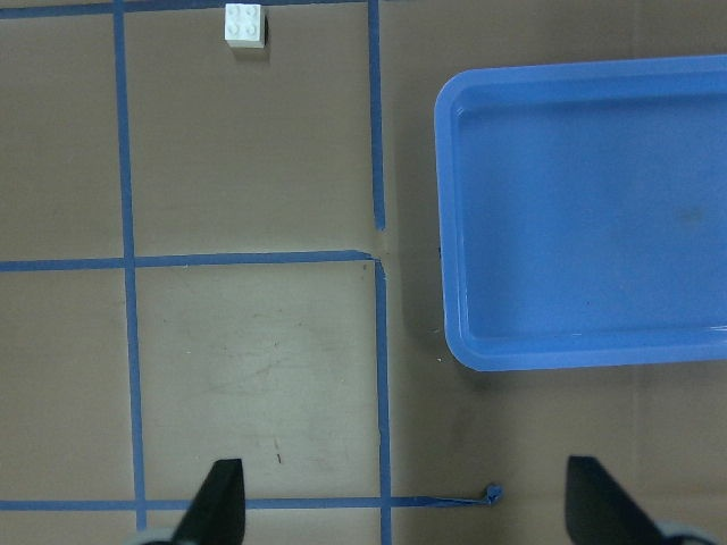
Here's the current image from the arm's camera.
After a pan to centre the white block at (x=243, y=17) that goes twice as far as needed, on which side of centre does the white block at (x=243, y=17) end up, right or left?
=> right
To hold on to the blue tray at (x=582, y=173) with a single half-width crop, which side should I cut away, left or right?
=> left
